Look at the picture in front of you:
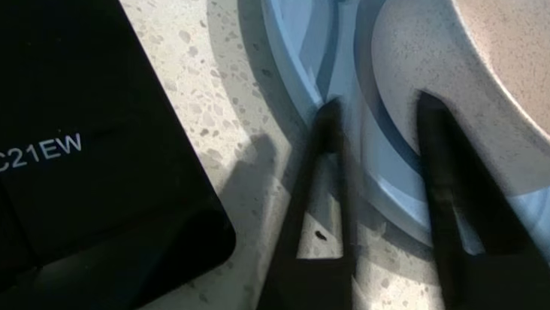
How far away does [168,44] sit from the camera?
16.1 cm

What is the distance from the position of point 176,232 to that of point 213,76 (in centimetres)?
5.8

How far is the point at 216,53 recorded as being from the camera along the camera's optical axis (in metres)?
0.17

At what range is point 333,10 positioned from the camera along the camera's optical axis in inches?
8.21

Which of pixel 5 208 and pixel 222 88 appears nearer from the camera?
pixel 5 208

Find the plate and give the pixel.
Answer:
(302, 33)

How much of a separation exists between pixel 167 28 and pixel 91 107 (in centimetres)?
4.5

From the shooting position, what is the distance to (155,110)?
0.459 feet

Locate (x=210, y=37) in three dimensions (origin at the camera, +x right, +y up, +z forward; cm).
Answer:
(-2.2, 4.1, 17.1)

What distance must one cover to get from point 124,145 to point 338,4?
12.4cm

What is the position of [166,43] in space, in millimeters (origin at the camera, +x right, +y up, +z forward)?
(-35, 36, 160)

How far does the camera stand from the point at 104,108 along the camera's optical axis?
132mm

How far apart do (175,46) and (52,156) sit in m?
0.06

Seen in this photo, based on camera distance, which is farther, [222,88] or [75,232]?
[222,88]

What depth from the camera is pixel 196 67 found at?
16.3 centimetres

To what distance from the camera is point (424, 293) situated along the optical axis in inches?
6.78

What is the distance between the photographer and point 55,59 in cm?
13.1
